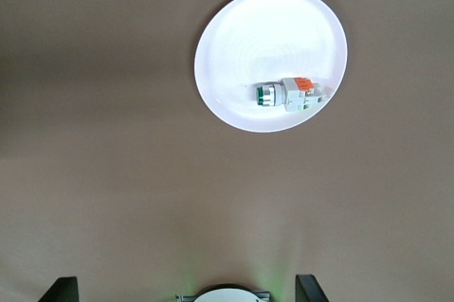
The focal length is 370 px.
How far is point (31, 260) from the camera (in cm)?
65.4
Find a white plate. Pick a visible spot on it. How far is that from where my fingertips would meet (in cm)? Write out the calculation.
Where the fingertips would meet: at (187, 281), depth ≈ 16.4 cm
White plate: at (276, 33), depth ≈ 43.6 cm
Ahead = object depth - fingertip depth = 43.6 - 16.4 = 27.2 cm
Right of the fingertips ≈ 8.8 cm
Down from the fingertips ≈ -19.6 cm
Distance = √(ahead² + right² + down²) = √(27.2² + 8.8² + (-19.6)²) = 34.7 cm
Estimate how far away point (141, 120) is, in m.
0.501
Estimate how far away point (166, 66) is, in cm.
45.8
